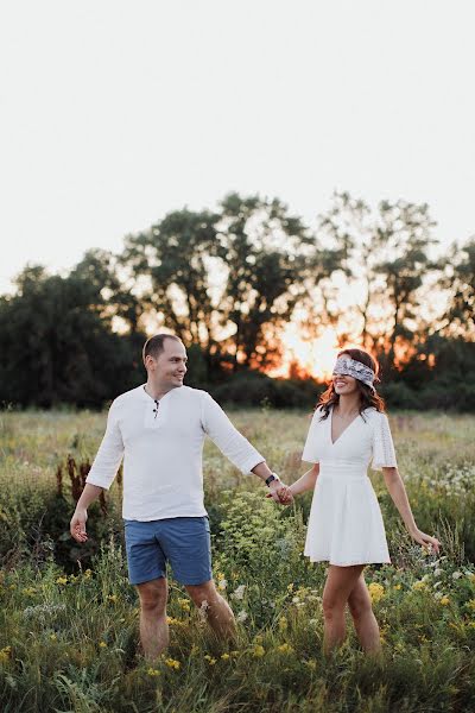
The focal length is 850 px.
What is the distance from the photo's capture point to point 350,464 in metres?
4.70

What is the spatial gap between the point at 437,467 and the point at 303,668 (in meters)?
7.19

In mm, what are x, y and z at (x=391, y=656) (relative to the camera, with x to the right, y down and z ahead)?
(836, 1630, 4629)

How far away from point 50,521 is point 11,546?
0.51 metres

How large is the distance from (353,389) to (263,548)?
2.01 m

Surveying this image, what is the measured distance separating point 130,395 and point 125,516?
26.9 inches

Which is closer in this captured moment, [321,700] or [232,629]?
[321,700]

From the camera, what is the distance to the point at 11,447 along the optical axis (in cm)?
1298

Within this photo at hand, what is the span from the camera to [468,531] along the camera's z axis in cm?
759

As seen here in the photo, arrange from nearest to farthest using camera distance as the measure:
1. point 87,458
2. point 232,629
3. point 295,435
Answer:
point 232,629
point 87,458
point 295,435

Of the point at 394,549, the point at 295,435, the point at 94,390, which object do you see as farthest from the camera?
the point at 94,390

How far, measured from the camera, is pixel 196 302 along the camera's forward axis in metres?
44.1

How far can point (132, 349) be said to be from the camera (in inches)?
1496

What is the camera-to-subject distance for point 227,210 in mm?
46750

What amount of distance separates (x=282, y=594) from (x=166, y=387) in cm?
176

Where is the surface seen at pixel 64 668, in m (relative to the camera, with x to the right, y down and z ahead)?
(-0.91, 1.64, 4.47)

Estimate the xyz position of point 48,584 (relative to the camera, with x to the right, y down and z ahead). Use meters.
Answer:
(-1.30, 1.56, 5.84)

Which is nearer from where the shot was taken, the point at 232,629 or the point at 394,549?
the point at 232,629

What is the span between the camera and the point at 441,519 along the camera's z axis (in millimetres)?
7410

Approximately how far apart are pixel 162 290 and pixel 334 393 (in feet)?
130

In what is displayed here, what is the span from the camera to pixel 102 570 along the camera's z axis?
616 centimetres

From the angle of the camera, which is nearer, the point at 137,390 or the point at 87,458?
the point at 137,390

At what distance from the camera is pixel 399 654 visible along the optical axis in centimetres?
475
